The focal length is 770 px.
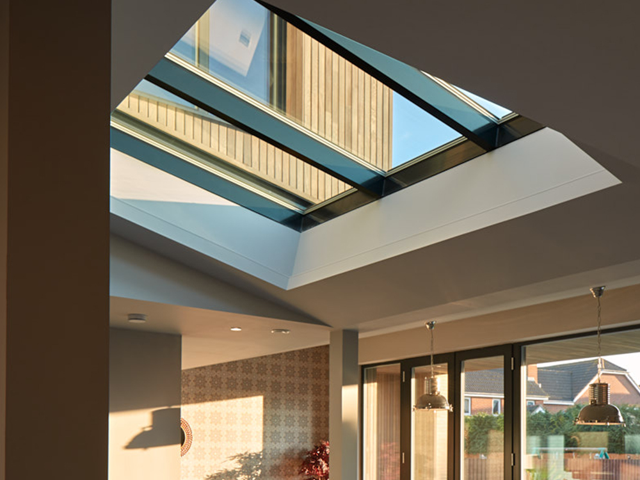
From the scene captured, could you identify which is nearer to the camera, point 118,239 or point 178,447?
point 118,239

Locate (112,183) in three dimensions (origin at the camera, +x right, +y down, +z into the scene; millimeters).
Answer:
(-1258, -343, 4601)

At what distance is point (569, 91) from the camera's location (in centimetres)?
242

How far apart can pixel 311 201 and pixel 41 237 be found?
418cm

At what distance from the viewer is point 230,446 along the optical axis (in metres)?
10.3

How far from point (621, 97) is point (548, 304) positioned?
4.58 metres

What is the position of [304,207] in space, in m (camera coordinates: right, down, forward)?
(-0.11, -0.23, 5.43)

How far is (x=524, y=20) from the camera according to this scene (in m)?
2.07

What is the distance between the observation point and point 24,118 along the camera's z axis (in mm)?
1196

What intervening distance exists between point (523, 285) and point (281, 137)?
5.76 ft

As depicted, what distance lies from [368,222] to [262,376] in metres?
6.19

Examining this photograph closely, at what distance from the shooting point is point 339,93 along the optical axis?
172 inches

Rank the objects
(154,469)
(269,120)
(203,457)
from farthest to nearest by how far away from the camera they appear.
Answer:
(203,457), (154,469), (269,120)

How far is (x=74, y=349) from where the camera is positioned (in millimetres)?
1175

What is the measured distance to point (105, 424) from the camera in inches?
46.2

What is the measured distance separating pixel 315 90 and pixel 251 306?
2.02m

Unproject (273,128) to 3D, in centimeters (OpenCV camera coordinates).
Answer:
(-27, -65, 449)

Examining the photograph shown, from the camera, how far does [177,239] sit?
504 cm

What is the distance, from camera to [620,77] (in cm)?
232

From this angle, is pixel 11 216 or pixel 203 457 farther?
pixel 203 457

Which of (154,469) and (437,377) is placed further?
(437,377)

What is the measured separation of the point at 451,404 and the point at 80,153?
7372mm

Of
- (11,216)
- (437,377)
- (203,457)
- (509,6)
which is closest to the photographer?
(11,216)
